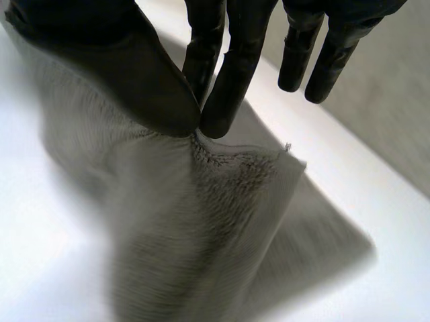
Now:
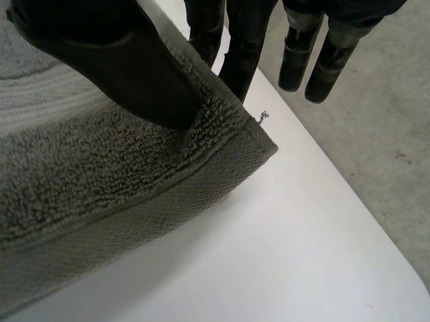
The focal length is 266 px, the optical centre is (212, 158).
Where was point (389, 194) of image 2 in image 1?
out of view
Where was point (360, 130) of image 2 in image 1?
out of view
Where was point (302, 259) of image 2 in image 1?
out of view
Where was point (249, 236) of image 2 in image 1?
out of view
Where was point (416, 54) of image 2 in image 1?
out of view
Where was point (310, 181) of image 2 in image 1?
out of view
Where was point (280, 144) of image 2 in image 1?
[409, 221]
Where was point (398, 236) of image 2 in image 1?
out of view
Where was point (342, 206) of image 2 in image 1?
out of view
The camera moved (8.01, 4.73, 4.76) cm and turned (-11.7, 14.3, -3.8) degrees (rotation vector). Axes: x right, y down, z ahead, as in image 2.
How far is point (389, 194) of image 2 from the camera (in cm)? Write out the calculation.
In image 1: out of view, so can't triangulate
Depth by eye ≈ 50.3 cm
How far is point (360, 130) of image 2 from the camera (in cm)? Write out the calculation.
In image 1: out of view, so can't triangulate
Depth by eye ≈ 51.3 cm
